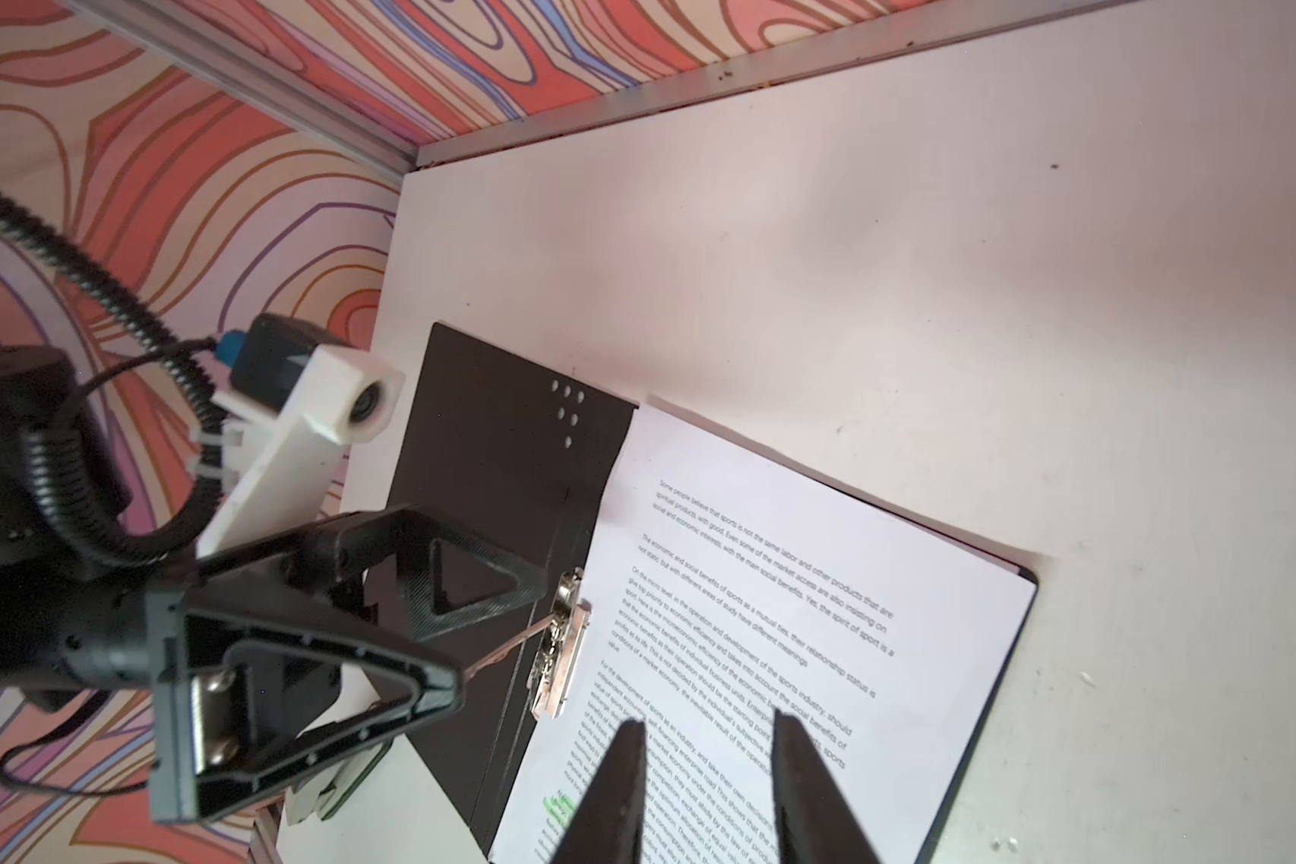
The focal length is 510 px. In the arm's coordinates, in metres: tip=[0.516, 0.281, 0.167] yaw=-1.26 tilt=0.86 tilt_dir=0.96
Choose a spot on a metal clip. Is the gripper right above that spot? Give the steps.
Metal clip: at (554, 663)
Going straight down, the gripper lands at: (898, 638)
Error right in the image ≈ -0.214 m
Error up in the image ≈ -0.030 m
Image right, in the arm's axes = (cos(yaw), sin(yaw)) = (cos(-1.26), sin(-1.26)) = (0.306, -0.952)
Image up, in the arm's axes = (-sin(yaw), cos(yaw)) = (0.952, 0.306)
Move = error right · image right + error up · image up = -0.214 · (0.306, -0.952) + (-0.030) · (0.952, 0.306) = (-0.094, 0.195) m
Goal = tip + move = (0.516, 0.281) + (-0.094, 0.195) = (0.422, 0.476) m
Distance to move = √((-0.094)² + 0.195²) = 0.216 m
Lined up (within 0.02 m)? 0.216 ≥ 0.02, so no
